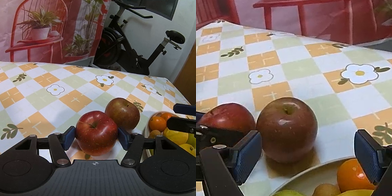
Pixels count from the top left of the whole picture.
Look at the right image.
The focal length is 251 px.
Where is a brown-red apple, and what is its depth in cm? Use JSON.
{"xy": [288, 130], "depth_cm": 22.4}
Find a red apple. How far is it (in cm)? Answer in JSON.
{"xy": [227, 117], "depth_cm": 23.3}
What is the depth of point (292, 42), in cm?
48.9
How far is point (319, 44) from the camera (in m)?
0.469
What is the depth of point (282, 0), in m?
0.873
